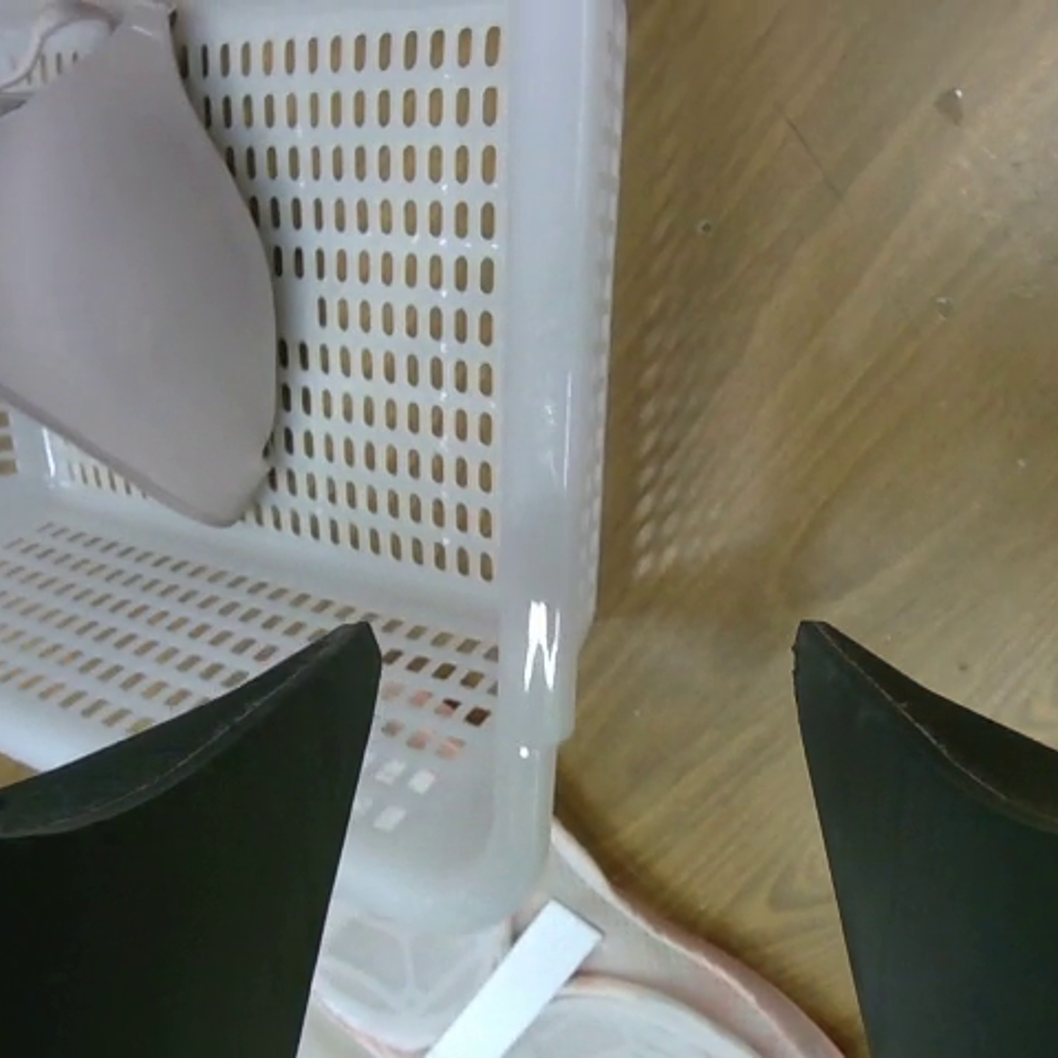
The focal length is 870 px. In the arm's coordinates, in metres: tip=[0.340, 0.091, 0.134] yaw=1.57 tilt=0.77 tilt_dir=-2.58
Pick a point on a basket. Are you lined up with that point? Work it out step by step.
Basket: pixel (422, 153)
Spot straight below the gripper: (781, 511)
Error right in the image ≈ -0.114 m
Error up in the image ≈ 0.105 m
Image right, in the arm's axes = (cos(yaw), sin(yaw)) = (cos(1.57), sin(1.57)) = (0.001, 1.000)
Image up, in the arm's axes = (-sin(yaw), cos(yaw)) = (-1.000, 0.001)
Move = error right · image right + error up · image up = -0.114 · (0.001, 1.000) + 0.105 · (-1.000, 0.001) = (-0.105, -0.114) m
Goal = tip + move = (0.340, 0.091) + (-0.105, -0.114) = (0.235, -0.023) m
Length of the move = √((-0.105)² + (-0.114)²) = 0.155 m
Lined up (within 0.02 m)? 0.155 ≥ 0.02, so no
